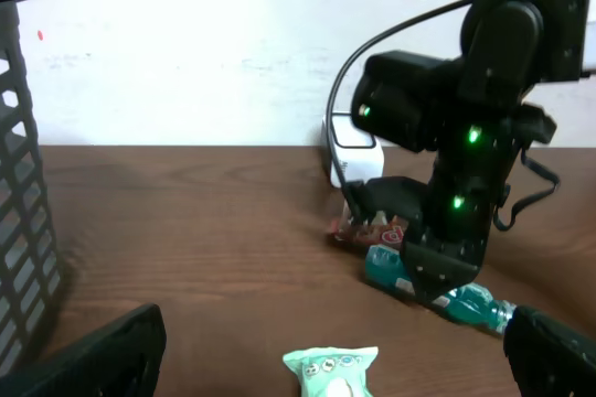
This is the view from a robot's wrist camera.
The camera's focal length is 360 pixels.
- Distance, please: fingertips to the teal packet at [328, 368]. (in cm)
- around 23.5cm
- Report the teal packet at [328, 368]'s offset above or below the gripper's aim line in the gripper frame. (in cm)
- 19.0cm down
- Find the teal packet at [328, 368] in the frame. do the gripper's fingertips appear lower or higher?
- higher
